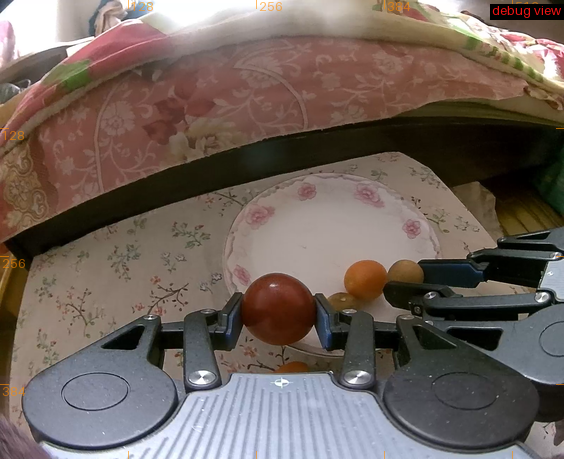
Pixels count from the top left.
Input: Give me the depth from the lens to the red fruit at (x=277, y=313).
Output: 12.3 centimetres.
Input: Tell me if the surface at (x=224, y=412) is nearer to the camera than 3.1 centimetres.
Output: No.
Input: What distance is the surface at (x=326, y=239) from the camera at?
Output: 24.7 centimetres.
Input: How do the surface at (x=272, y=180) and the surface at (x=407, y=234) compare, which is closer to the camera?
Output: The surface at (x=407, y=234).
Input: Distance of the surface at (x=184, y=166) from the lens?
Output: 27.6 centimetres.
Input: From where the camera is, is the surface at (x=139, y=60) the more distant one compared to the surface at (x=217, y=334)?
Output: Yes.
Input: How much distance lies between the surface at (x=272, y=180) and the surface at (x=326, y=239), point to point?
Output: 11.2 centimetres.
